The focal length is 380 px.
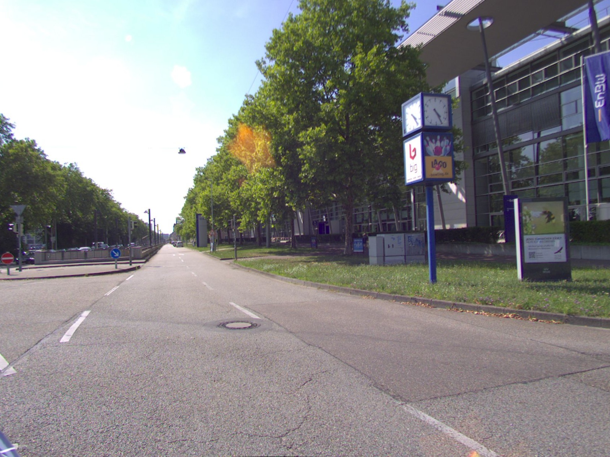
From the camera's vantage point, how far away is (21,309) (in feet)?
28.2

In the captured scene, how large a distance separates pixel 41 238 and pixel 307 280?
8099 centimetres

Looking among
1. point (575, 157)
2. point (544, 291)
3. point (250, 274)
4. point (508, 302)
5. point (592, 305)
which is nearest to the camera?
point (592, 305)

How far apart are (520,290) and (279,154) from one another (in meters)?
14.4

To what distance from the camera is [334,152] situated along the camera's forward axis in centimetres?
1994

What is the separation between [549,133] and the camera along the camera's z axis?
34.8m

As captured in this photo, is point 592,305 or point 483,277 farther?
point 483,277

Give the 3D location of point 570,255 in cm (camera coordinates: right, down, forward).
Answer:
(755, 74, 1144)

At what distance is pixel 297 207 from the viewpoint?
25.0 metres

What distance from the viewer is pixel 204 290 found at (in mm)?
12611

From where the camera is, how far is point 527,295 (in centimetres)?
830

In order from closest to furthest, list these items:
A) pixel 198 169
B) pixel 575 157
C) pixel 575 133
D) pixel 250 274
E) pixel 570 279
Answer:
pixel 570 279 → pixel 250 274 → pixel 575 133 → pixel 575 157 → pixel 198 169

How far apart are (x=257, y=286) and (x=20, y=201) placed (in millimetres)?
45366

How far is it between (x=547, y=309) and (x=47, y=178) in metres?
49.6

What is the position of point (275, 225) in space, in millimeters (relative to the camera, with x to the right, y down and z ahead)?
(-1979, -207, 24838)

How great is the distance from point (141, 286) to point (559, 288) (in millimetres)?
13205

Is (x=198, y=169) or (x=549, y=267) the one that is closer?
(x=549, y=267)

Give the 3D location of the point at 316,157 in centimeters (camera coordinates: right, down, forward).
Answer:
(54, -355, 1951)

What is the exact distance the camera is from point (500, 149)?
1229 inches

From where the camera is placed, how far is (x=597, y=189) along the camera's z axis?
37.3 m

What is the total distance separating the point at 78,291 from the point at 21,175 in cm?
3753

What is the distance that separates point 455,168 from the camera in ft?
36.4
